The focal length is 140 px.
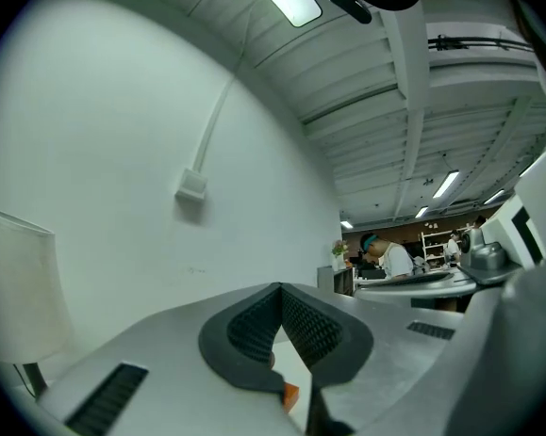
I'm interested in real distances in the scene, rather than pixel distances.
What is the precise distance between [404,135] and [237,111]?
2.193m

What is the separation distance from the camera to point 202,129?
486 millimetres

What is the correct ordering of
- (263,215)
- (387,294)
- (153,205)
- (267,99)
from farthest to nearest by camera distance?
1. (267,99)
2. (263,215)
3. (153,205)
4. (387,294)

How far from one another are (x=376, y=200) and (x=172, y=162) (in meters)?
4.100

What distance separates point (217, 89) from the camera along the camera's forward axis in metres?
0.550

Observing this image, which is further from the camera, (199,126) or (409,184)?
(409,184)

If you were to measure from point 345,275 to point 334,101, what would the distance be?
1.820 meters

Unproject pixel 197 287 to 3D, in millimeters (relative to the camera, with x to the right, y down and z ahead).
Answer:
(-242, 223, 405)

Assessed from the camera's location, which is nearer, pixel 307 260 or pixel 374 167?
pixel 307 260

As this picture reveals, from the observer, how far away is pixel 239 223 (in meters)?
0.585

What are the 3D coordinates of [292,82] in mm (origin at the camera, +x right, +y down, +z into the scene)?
(169, -1267, 1013)

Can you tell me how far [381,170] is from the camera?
2.141 metres

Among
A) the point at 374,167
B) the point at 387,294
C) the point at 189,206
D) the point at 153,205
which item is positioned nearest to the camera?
the point at 387,294

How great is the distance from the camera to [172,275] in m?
0.355

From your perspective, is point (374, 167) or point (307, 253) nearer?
point (307, 253)

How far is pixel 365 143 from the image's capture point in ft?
5.442

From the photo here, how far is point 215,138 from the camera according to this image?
53.4 cm

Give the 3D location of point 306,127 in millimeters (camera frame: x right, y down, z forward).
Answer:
(387, -1059, 1465)

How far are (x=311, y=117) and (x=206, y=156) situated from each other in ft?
4.754

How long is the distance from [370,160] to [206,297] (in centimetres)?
267.0

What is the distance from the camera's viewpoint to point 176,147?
1.336 ft

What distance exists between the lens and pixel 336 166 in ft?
7.234

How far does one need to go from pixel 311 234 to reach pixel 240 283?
0.729 metres
